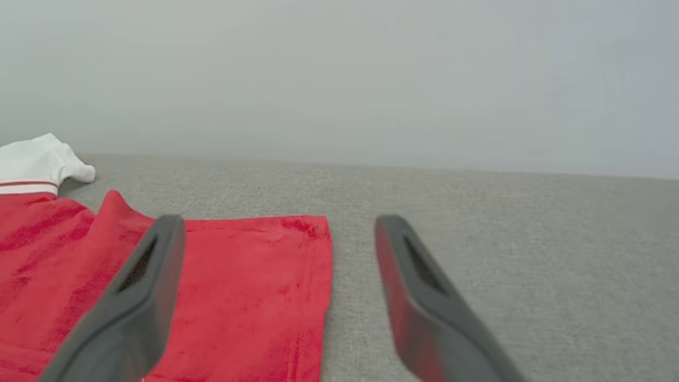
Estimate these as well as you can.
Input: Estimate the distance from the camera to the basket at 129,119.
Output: I can't spot any basket.
Input: Does this frame include the hem? Reply YES or NO.
Output: YES.
Input: Kindly provide the distance between the point at 244,318 and the point at 257,353.
Output: 0.027 m.
